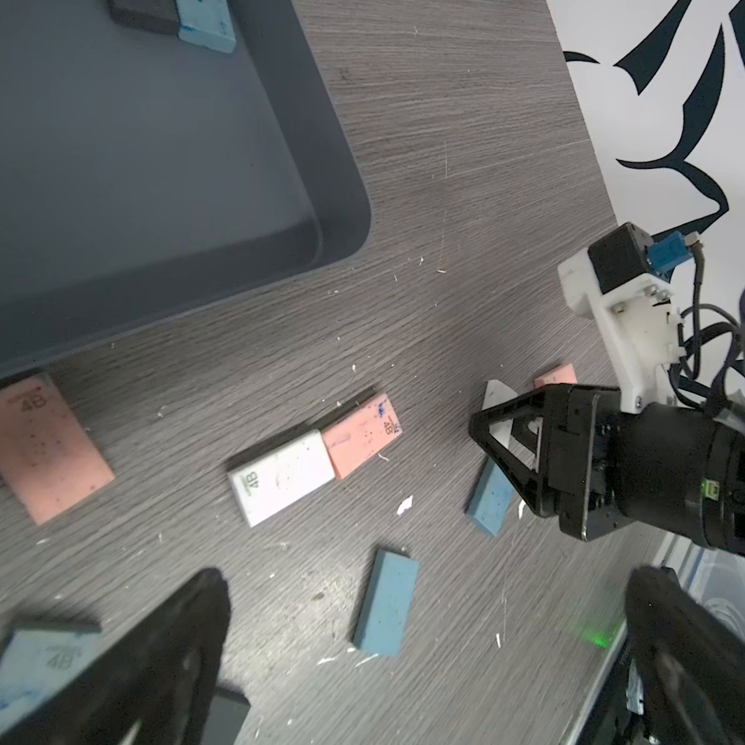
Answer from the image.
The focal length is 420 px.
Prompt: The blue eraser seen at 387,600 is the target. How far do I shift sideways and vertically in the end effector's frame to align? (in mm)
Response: Move the gripper 17 mm to the left and 119 mm down.

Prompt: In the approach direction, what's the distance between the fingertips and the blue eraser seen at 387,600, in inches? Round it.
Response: About 3 in along the axis.

